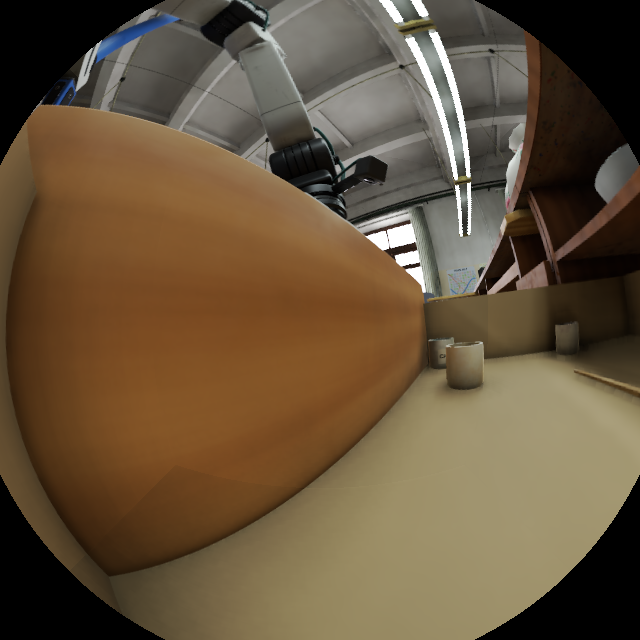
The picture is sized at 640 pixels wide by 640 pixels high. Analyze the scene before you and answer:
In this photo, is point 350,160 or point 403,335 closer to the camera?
point 403,335

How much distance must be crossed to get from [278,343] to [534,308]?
1.334ft

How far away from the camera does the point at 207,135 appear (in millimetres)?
2272

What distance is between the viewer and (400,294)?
9.08 inches

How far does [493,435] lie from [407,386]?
0.139m

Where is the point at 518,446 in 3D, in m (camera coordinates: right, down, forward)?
(0.105, 0.067, 0.063)

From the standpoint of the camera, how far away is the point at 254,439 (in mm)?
64

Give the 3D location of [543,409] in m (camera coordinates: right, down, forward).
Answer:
(0.158, 0.063, 0.082)

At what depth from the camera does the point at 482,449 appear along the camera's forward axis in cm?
7.6

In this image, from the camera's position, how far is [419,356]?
0.950ft

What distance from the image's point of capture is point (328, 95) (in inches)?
70.10

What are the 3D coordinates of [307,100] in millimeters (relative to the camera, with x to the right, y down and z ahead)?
(-178, -3134, 1898)

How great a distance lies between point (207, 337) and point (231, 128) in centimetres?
420.8

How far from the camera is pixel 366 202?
473.1 cm

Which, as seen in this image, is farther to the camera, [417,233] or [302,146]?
[417,233]

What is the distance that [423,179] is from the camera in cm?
370.8

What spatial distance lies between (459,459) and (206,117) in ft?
13.843

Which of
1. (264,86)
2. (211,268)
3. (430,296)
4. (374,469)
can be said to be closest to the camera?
(211,268)

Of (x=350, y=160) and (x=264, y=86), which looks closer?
(x=264, y=86)

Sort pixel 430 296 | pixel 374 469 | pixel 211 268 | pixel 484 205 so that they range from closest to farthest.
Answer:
pixel 211 268 < pixel 374 469 < pixel 430 296 < pixel 484 205

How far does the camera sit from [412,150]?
3103mm

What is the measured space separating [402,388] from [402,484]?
0.471 feet

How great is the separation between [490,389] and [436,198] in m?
4.977
